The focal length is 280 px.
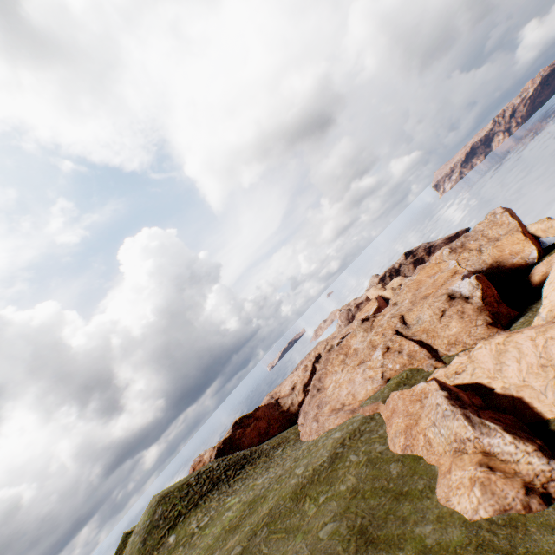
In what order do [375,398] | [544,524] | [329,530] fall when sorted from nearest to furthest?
[544,524], [329,530], [375,398]

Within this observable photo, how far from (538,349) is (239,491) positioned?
110 ft

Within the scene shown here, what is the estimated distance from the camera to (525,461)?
1164cm

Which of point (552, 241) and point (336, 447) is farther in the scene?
point (552, 241)

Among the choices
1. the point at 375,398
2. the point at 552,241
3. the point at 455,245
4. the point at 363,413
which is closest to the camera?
the point at 363,413

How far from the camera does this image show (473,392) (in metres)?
20.6

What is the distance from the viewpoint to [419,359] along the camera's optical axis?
3284 cm

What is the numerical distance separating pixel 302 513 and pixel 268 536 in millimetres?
2681

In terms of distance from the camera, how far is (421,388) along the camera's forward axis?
2248 centimetres

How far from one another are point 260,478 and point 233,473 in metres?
6.75

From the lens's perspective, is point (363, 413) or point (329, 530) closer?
point (329, 530)

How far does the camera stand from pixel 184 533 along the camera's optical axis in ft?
102

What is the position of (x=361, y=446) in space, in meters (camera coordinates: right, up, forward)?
(7.10, -14.31, 23.55)

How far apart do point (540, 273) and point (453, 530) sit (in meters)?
36.2

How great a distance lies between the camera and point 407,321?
42.6m

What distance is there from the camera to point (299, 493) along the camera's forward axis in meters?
22.0

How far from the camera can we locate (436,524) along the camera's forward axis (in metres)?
12.2

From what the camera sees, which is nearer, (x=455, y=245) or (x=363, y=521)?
(x=363, y=521)

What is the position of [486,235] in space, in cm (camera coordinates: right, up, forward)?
(4493, 906, 5978)

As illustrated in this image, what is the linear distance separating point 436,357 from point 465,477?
68.9 feet

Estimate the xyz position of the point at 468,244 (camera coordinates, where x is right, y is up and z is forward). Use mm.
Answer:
(43002, 7313, 62406)

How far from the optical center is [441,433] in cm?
1655

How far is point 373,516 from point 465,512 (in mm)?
4889
